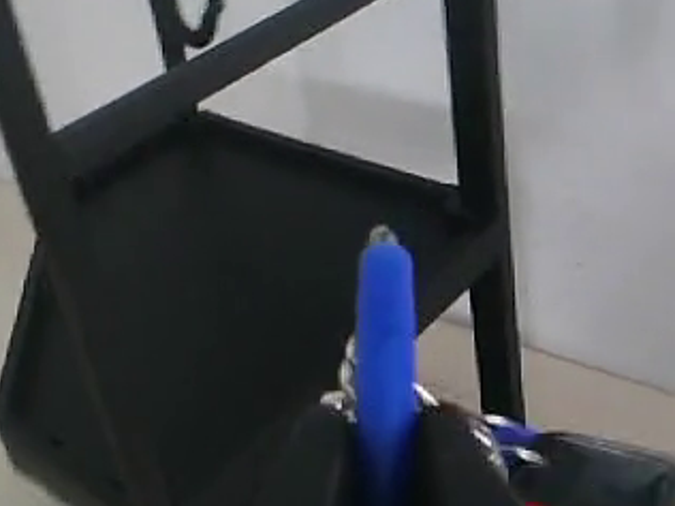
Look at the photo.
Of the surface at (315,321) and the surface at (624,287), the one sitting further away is the surface at (624,287).
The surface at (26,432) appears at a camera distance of 43.9 centimeters.
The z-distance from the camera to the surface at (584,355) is 66.4 centimeters.
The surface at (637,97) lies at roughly 52.6 centimeters from the camera.
